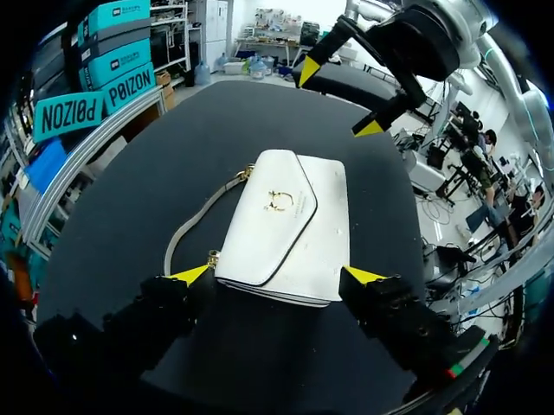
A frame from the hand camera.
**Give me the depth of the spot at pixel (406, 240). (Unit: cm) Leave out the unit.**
26.8

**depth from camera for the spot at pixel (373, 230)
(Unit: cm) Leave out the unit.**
27.4

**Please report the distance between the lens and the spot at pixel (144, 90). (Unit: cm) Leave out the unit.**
61.4

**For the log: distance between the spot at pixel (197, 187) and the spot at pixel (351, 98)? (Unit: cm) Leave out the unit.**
100.8

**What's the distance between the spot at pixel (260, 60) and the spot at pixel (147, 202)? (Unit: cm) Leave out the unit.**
414.7

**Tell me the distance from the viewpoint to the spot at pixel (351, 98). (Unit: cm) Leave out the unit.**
86.9

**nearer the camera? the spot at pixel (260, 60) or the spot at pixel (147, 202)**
spot at pixel (147, 202)

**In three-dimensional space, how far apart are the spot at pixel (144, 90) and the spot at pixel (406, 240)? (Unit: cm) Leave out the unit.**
118.4

